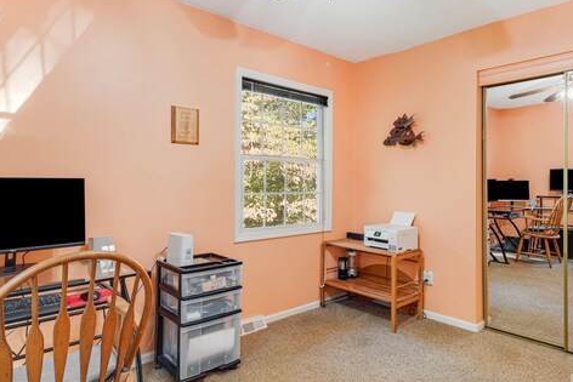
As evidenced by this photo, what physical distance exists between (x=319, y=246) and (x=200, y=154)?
1.55 meters

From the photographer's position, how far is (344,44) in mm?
3530

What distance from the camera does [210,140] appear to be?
3.00 meters

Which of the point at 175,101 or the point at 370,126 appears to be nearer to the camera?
the point at 175,101

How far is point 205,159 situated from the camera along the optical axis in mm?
2971

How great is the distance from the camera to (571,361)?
8.26 feet

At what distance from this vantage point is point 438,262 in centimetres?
333

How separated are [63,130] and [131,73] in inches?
22.9

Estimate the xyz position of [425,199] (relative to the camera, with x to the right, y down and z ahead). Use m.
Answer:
(1.30, 0.08, 3.43)

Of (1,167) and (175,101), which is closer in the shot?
(1,167)

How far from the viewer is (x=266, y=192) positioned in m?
3.46

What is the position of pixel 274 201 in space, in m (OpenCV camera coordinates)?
(-0.10, 0.10, 3.52)

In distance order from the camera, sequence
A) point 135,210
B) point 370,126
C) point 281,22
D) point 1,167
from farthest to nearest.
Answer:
point 370,126 > point 281,22 > point 135,210 > point 1,167

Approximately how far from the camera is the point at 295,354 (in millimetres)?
2737

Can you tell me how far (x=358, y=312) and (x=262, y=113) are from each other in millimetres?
2089

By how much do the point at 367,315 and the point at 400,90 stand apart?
220 cm

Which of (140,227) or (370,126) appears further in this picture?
(370,126)

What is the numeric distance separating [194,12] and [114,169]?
133 centimetres

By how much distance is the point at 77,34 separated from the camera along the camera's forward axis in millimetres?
2389

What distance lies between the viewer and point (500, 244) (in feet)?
10.2

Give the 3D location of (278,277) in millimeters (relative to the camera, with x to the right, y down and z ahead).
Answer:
(-66, 782, 3428)

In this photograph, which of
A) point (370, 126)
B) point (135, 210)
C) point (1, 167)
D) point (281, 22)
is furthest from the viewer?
point (370, 126)

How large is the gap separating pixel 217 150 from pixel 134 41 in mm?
955
